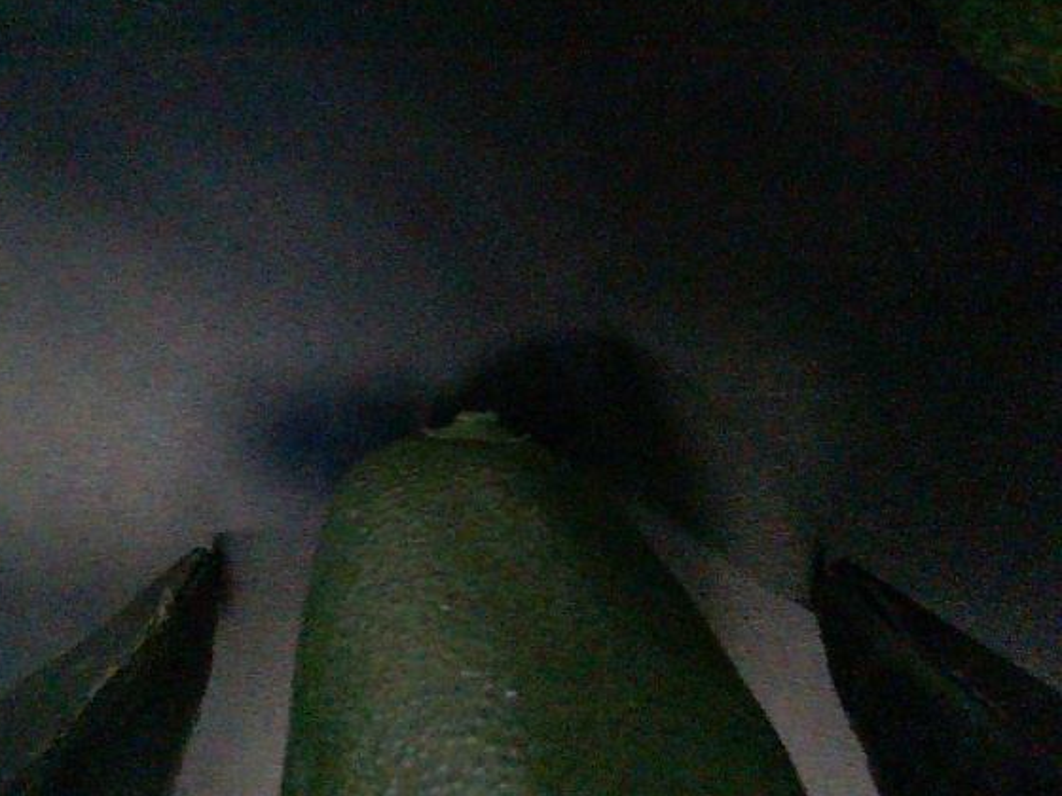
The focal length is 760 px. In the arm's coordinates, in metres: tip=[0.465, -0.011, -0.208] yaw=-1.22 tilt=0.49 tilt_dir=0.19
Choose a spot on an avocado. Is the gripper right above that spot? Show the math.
Avocado: at (512, 709)
Spot straight below the gripper: (514, 581)
Offset right in the picture: about -0.008 m
Offset up in the picture: about 0.002 m
Picture right, in the arm's axes = (cos(yaw), sin(yaw)) = (cos(-1.22), sin(-1.22)) = (0.344, -0.939)
Picture up, in the arm's axes = (-sin(yaw), cos(yaw)) = (0.939, 0.344)
Move = offset right * picture right + offset up * picture up = -0.008 * (0.344, -0.939) + 0.002 * (0.939, 0.344) = (-0.001, 0.008) m
Goal = tip + move = (0.465, -0.011) + (-0.001, 0.008) = (0.464, -0.003) m
Length of the move = sqrt((-0.001)^2 + 0.008^2) = 0.008 m
Lined up (within 0.02 m)? 0.008 < 0.02, so yes
